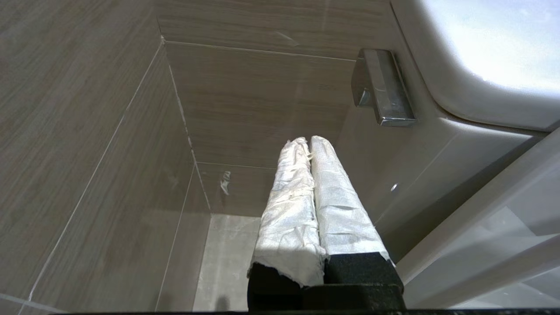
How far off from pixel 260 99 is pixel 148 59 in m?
0.195

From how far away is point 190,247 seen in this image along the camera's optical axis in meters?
0.682

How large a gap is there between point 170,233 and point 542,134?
0.555 meters

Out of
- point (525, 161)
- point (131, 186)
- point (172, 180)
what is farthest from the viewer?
point (172, 180)

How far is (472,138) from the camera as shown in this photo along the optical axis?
0.185 meters

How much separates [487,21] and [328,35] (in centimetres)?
24.9

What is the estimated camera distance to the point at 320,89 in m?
0.500

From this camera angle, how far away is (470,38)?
18.5cm

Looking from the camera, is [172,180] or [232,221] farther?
[232,221]

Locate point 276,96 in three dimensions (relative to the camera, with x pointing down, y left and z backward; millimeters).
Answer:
(-115, 8, -519)

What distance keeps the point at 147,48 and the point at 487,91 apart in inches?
16.84

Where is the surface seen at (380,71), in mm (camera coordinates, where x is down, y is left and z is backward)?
(-73, -82, -233)

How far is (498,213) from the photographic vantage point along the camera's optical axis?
18.5 centimetres

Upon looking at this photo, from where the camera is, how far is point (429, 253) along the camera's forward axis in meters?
0.231

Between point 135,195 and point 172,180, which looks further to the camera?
point 172,180

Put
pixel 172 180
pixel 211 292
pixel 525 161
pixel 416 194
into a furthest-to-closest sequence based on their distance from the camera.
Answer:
pixel 211 292, pixel 172 180, pixel 416 194, pixel 525 161

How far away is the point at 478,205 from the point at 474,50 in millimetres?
100

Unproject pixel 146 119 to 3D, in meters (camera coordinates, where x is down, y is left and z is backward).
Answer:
(-0.062, 0.204, -0.427)

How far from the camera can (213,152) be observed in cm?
66.6

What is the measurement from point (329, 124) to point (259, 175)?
239 millimetres

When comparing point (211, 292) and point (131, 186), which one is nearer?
point (131, 186)

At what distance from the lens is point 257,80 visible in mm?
494

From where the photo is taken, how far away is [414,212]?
0.840 feet
